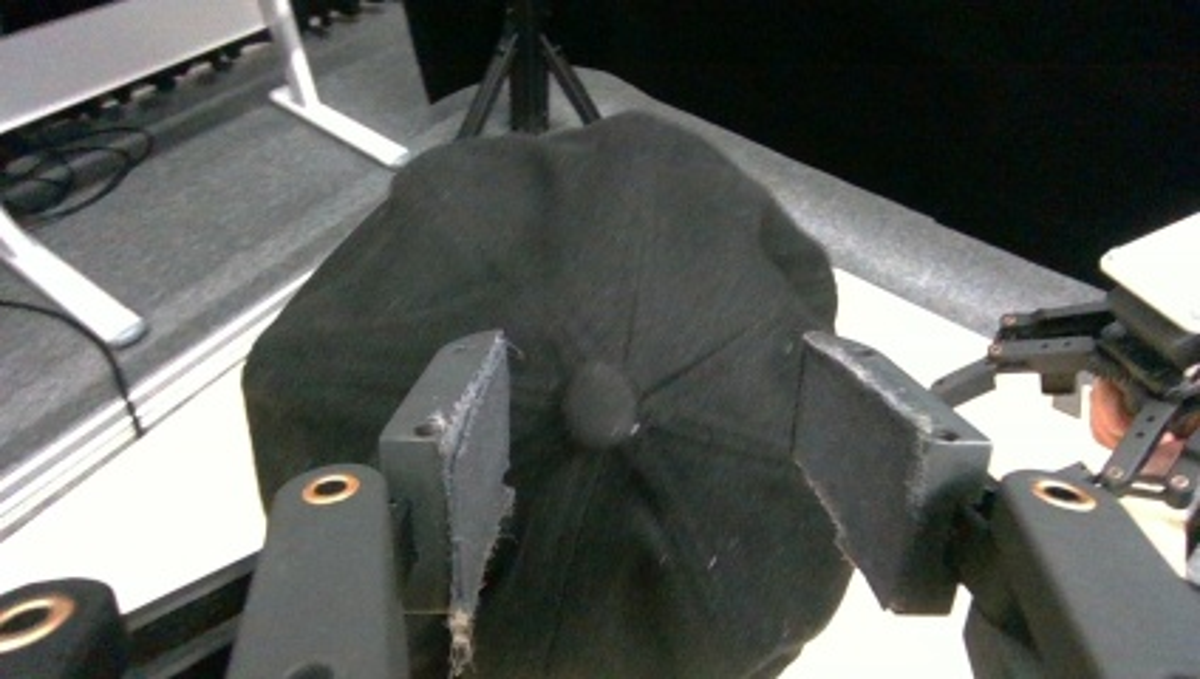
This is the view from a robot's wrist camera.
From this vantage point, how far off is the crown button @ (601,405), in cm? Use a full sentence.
The camera is separated from the crown button @ (601,405) by 13.6 cm.
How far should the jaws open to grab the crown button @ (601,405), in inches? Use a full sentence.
In reality, the crown button @ (601,405) is 0.6 in wide.
